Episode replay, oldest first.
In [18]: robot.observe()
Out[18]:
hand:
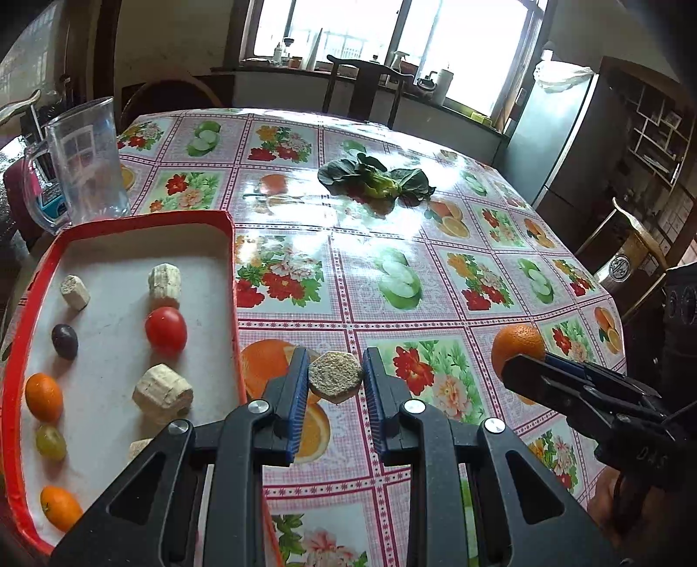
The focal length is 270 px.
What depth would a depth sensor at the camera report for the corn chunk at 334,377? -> About 11.0 cm.
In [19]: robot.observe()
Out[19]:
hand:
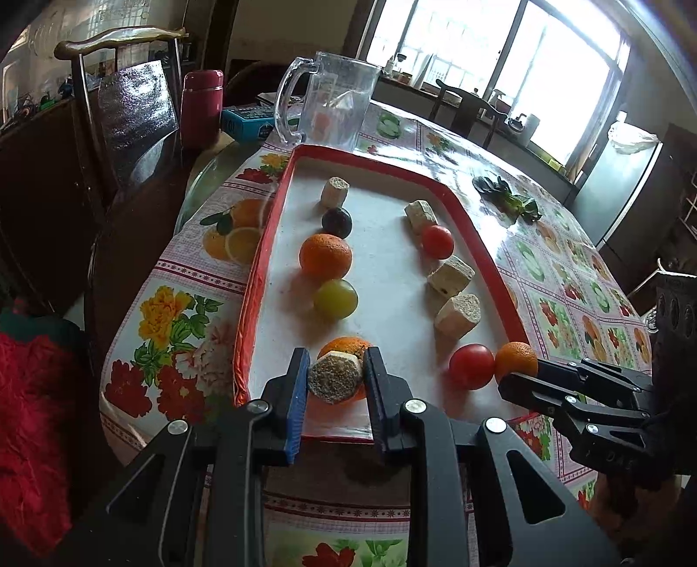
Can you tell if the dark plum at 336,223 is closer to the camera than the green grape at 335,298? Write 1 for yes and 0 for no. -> 0
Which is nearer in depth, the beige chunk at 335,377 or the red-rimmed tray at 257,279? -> The beige chunk.
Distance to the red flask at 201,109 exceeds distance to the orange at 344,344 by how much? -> About 17.4 cm.
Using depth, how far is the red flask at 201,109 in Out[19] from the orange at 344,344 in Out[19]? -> About 40.5 cm.
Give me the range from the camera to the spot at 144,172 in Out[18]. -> About 28.2 cm.
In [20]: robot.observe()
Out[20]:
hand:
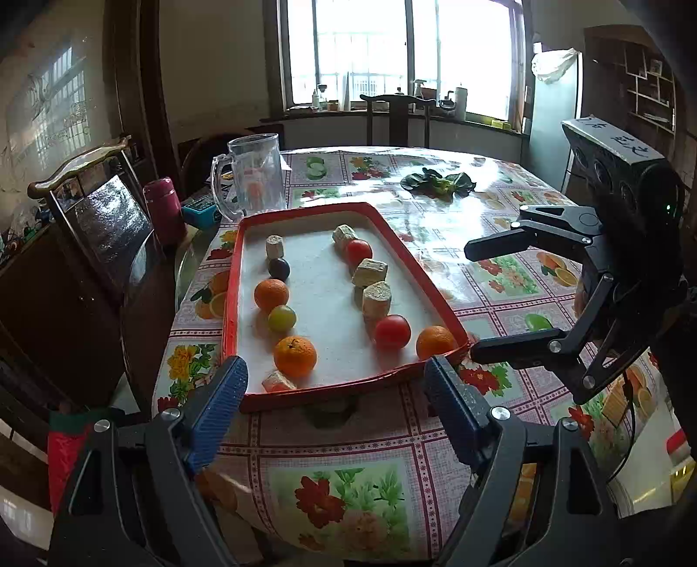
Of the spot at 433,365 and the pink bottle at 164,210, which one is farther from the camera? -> The pink bottle at 164,210.
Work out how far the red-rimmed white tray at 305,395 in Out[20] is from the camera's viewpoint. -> About 18.3 cm.
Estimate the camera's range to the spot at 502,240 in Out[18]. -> About 38.0 cm.
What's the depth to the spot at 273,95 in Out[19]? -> About 48.8 cm.
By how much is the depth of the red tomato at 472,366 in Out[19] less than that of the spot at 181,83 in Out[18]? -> 88.1 cm.
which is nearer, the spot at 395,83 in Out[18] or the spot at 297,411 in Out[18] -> The spot at 297,411 in Out[18].
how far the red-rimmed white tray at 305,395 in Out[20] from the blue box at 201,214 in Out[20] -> About 38.4 cm.
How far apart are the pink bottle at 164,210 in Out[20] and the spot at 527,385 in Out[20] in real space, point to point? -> About 61.2 cm.
